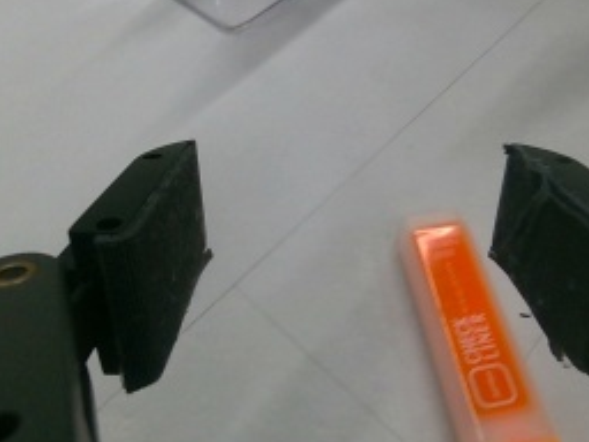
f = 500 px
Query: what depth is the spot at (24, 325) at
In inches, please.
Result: 2.6 inches.
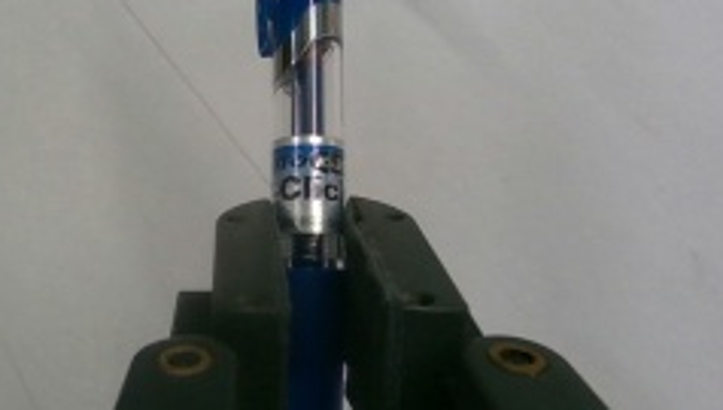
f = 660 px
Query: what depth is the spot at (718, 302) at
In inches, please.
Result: 8.0 inches.
